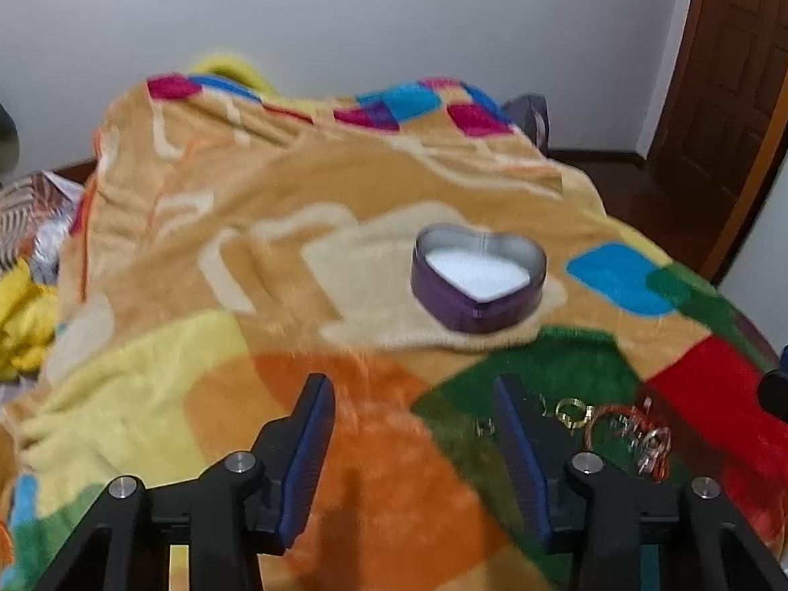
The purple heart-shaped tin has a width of 9 centimetres.
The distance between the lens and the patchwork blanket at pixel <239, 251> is 31 centimetres.
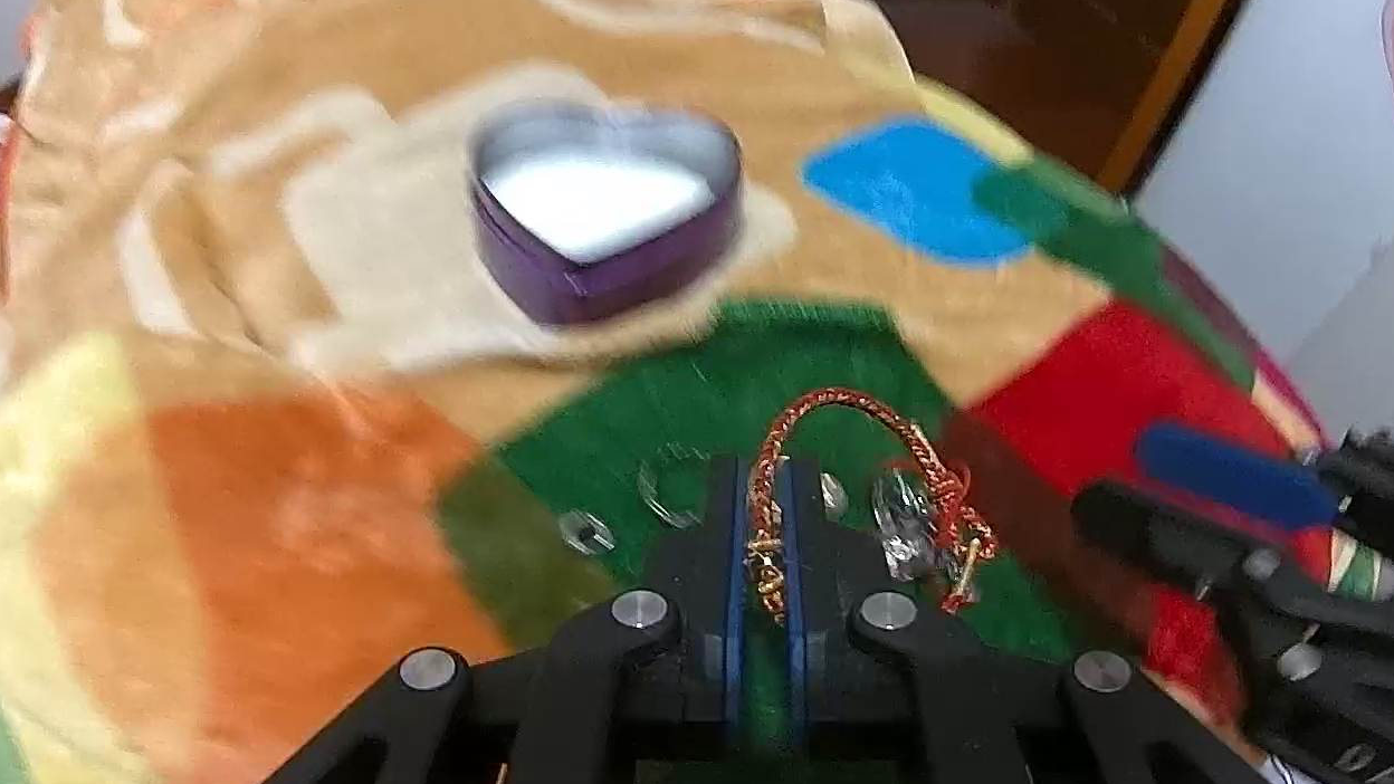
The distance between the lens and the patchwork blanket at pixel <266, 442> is 15 centimetres.
